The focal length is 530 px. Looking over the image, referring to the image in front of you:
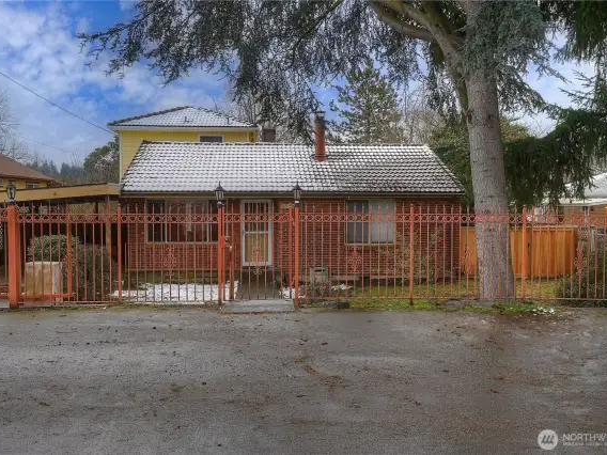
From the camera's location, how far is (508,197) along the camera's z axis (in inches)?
455

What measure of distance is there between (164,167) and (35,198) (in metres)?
4.11

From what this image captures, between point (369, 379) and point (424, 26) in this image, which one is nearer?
point (369, 379)

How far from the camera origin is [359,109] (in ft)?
115

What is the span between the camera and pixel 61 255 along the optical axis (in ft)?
36.0

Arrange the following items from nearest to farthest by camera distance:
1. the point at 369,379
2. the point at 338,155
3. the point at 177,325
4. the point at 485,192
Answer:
the point at 369,379 → the point at 177,325 → the point at 485,192 → the point at 338,155

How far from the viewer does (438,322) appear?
8.75 metres

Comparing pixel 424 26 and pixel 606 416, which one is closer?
pixel 606 416

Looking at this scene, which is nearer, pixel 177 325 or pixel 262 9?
pixel 177 325

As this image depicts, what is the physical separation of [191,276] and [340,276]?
4.39m

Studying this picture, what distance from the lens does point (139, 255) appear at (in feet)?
51.1

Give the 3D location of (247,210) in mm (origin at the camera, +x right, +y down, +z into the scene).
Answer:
(-1715, -506, 16206)

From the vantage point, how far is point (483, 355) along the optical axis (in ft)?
22.4

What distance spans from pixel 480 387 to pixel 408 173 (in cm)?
1153

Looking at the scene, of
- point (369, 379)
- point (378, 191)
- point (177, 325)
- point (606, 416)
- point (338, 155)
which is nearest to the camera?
point (606, 416)

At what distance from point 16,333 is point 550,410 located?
7.04m

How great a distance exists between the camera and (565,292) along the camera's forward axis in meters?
10.6

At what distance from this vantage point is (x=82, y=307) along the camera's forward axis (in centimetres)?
960

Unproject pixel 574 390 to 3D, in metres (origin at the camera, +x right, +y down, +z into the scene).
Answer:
(2.82, 1.70, 5.60)

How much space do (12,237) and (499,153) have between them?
9037 mm

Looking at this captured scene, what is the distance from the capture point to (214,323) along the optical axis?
8.53 meters

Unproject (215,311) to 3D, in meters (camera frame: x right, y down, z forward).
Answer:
(-1.56, 1.49, 9.40)

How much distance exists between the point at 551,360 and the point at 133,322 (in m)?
6.15
